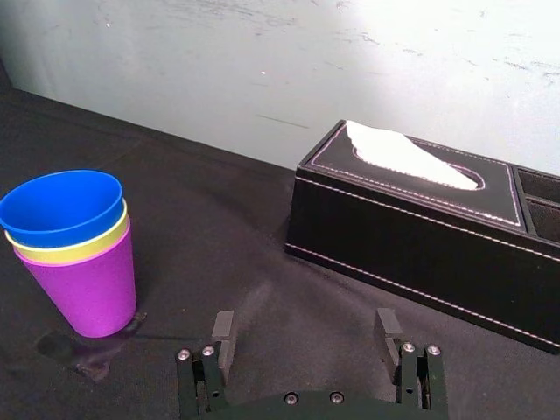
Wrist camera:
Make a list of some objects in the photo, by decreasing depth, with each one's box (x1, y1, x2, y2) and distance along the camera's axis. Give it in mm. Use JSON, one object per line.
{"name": "white tissue", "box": [346, 121, 478, 190], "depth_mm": 298}
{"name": "black leather tissue box", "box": [285, 121, 560, 354], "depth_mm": 249}
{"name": "blue cup", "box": [0, 170, 123, 248], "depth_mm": 228}
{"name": "purple cup", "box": [15, 223, 136, 338], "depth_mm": 212}
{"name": "yellow cup", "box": [5, 200, 129, 264], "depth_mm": 189}

